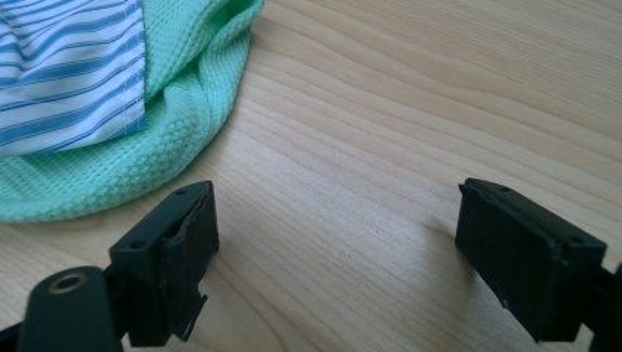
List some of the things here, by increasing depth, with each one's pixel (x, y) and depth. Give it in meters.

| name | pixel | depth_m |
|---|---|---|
| blue striped cloth | [72, 74] | 0.115 |
| green waffle towel | [197, 50] | 0.127 |

